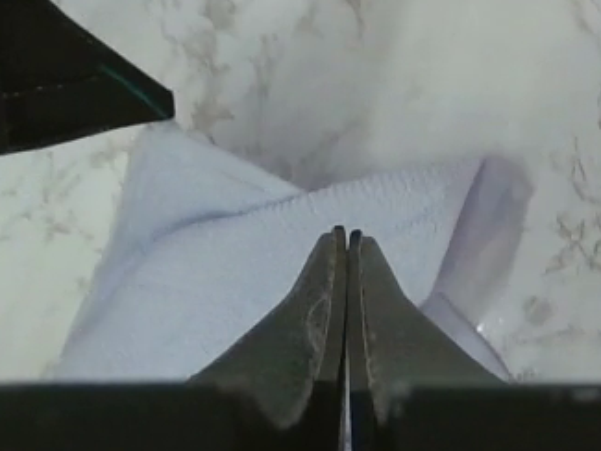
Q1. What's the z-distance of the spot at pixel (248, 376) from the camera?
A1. 8.3 cm, roughly.

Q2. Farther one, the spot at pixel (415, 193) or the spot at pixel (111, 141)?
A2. That's the spot at pixel (111, 141).

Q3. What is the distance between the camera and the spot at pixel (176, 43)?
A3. Maybe 47.9 cm.

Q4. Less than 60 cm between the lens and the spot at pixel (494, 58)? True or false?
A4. True

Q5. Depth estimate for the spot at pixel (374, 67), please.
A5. Around 39.6 cm.

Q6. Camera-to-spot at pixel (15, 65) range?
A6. That's 29.0 cm.

